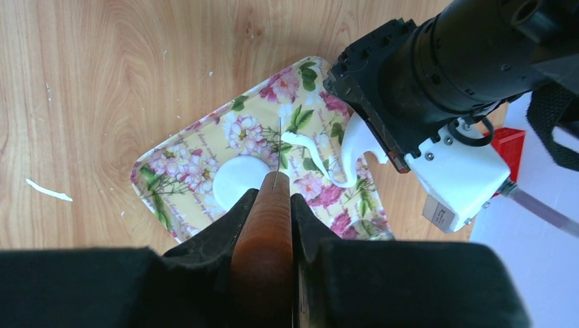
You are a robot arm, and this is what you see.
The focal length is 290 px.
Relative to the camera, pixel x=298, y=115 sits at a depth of 30 centimetres.
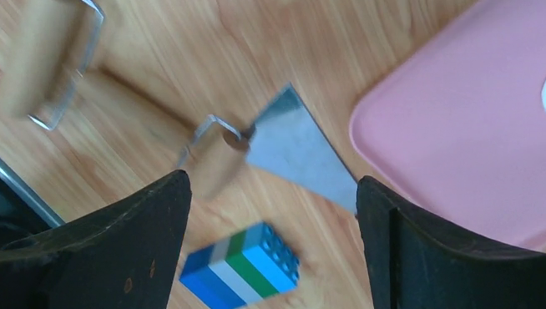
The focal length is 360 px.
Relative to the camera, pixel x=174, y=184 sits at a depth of 12 centimetres.
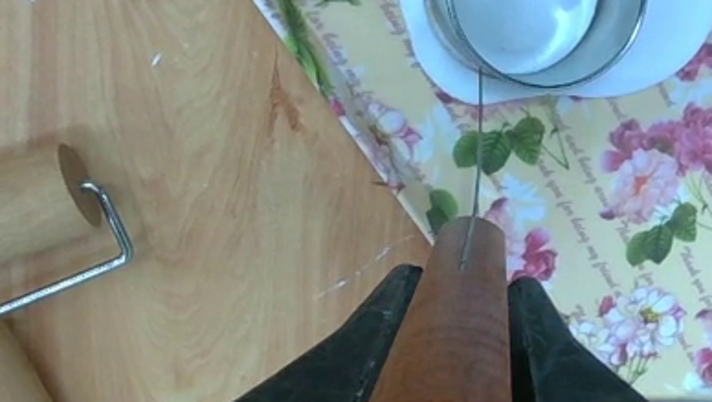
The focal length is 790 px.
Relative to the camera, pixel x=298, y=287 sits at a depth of 31 centimetres.
